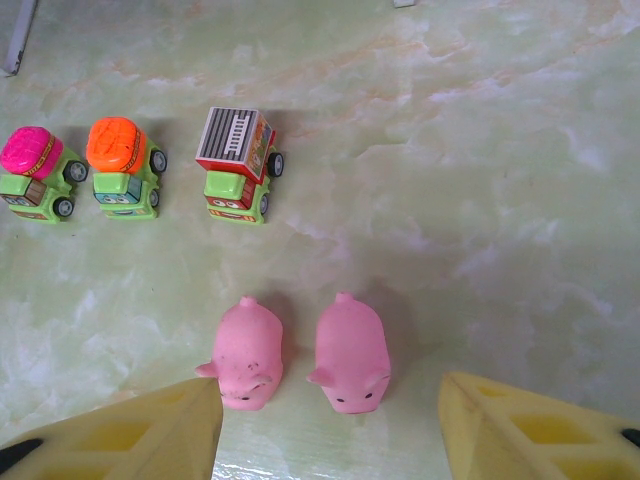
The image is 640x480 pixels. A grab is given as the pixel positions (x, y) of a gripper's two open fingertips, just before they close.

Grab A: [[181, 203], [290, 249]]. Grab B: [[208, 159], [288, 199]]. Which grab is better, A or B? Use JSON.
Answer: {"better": "B", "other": "slips"}

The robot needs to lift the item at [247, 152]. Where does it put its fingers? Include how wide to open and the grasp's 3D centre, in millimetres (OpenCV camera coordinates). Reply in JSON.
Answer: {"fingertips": [[189, 157], [311, 192]], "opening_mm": 76, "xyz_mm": [-40, -35, 206]}

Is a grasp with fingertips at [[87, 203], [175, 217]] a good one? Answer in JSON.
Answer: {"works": true}

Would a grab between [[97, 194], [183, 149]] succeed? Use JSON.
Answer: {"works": true}

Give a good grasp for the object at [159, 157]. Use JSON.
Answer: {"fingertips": [[116, 243], [150, 119]]}

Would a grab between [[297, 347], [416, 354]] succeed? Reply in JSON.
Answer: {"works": true}

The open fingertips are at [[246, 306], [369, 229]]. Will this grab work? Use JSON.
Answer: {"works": false, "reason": "misses"}

